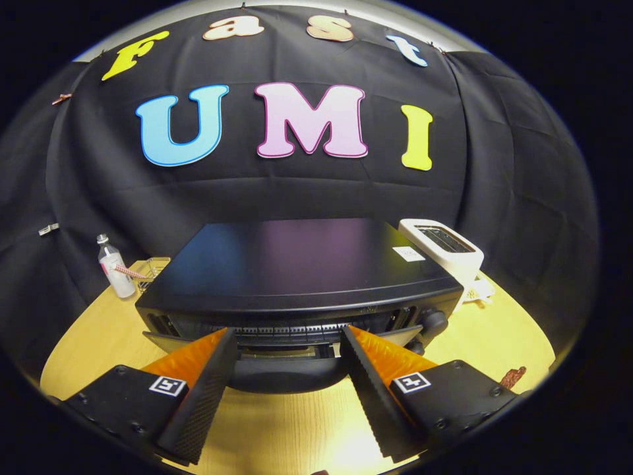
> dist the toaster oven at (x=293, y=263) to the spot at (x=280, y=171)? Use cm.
around 49.9 cm
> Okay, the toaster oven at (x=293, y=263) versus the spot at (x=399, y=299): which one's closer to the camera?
the spot at (x=399, y=299)
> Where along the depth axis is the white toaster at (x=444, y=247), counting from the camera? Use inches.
around 14.2 in
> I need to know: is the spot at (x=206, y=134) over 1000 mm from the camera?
no
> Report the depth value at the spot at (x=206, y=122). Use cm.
around 52.0 cm
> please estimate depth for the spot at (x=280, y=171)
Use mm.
around 639 mm
